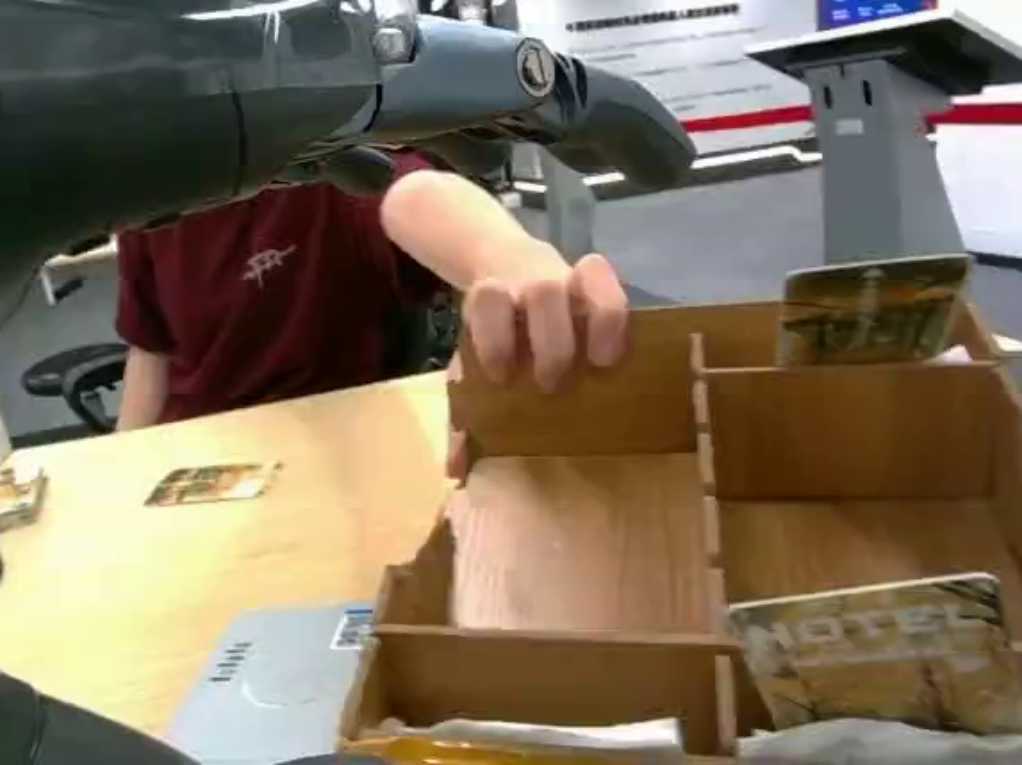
how wide the card at (869, 311) is? No need to be exact. Tell me briefly.
Around 52 millimetres, I'd say.
Estimate depth: the card at (869, 311). No need to be exact. Answer in a sentence.
Its depth is about 244 millimetres.
